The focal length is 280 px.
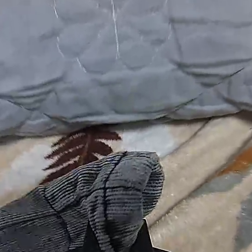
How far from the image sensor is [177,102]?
0.222m

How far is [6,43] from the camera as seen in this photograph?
0.604 feet

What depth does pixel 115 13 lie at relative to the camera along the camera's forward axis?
18.0 centimetres

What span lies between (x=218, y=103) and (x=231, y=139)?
0.037 meters

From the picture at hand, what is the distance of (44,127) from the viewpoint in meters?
0.243

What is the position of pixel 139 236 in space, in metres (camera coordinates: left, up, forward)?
(-0.005, -0.039, 0.095)

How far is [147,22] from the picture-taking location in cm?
18.2

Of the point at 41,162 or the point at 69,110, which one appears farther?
the point at 41,162

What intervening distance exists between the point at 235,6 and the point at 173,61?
0.201ft

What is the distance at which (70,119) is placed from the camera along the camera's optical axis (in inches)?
9.25

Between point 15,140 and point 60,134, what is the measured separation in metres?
0.049

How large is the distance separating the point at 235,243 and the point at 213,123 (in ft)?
0.359

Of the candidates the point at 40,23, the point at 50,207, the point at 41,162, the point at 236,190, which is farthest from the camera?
the point at 41,162

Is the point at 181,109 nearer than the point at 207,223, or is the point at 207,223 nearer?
the point at 207,223

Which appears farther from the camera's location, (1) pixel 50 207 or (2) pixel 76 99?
(2) pixel 76 99

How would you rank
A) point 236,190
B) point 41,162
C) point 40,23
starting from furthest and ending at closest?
point 41,162, point 236,190, point 40,23

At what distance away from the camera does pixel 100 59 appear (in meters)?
0.195

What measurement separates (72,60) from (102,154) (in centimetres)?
9.2

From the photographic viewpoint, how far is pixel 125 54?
0.194 meters

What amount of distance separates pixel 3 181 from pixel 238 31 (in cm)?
23.8

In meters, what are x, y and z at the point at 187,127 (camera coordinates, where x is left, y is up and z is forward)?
(-0.057, -0.001, 0.257)

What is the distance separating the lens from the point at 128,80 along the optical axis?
0.204 m

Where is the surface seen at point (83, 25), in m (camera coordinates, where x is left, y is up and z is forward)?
(0.028, 0.070, 0.184)
